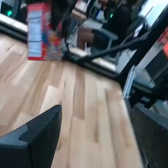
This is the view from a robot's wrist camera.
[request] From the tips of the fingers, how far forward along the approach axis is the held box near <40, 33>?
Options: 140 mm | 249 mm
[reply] 249 mm
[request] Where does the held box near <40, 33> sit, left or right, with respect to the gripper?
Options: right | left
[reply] left
